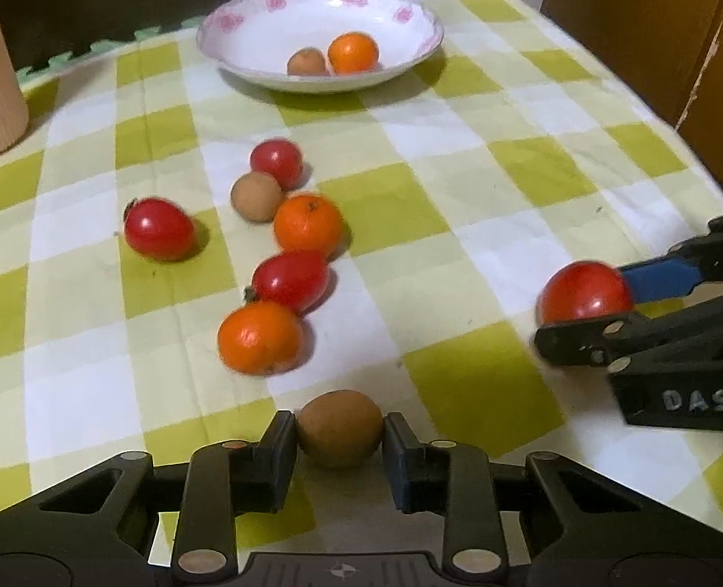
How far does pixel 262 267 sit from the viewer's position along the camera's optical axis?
19.0 cm

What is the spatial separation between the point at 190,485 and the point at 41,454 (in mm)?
126

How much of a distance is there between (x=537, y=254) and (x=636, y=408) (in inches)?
5.22

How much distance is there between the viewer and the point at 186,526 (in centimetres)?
6.7

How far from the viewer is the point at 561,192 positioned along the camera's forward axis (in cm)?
26.2

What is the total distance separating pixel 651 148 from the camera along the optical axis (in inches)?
11.71

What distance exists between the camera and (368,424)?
145 millimetres

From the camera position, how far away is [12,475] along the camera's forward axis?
0.144 metres

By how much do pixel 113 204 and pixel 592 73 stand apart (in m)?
0.398

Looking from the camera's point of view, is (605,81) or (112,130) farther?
(605,81)

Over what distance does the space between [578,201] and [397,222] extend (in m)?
0.118

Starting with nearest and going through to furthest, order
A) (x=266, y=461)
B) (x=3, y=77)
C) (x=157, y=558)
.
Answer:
(x=266, y=461)
(x=157, y=558)
(x=3, y=77)

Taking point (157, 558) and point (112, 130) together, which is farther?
point (112, 130)

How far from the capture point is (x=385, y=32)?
0.344 metres

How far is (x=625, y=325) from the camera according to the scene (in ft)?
0.453

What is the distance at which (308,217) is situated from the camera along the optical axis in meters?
0.203

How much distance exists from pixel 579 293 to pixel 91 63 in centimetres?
42.0

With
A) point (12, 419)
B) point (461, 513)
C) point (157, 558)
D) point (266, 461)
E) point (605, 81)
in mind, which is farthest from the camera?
point (605, 81)

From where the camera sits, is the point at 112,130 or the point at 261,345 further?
the point at 112,130

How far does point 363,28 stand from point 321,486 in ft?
1.152

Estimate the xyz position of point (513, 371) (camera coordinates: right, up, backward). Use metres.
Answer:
(0.067, -0.034, -0.194)

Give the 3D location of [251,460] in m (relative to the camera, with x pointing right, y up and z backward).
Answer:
(-0.027, -0.040, -0.106)

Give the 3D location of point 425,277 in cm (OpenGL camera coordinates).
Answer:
(3.0, 0.8, -22.1)
